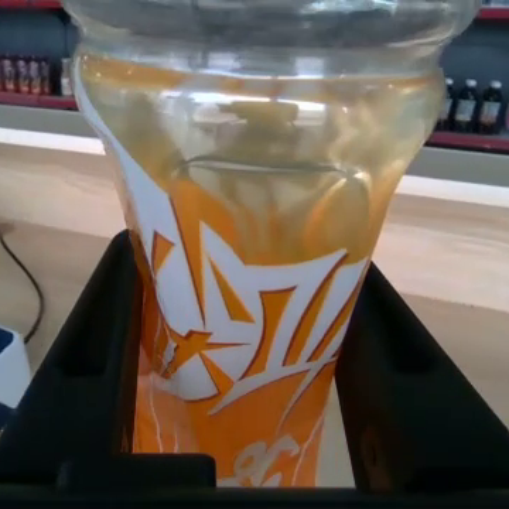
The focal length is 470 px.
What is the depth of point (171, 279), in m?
0.085
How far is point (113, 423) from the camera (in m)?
0.072
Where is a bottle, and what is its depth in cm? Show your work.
Position in the image: (468, 98)
Edges: (462, 132), (469, 80)
Apparent size = √((469 - 462)² + (132 - 80)²) = 52 px
Physical size ≈ 18.9 cm
Depth = focal length · physical size / apparent size = 470 · 18.9 / 52 = 170.8 cm
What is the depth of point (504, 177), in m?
0.448
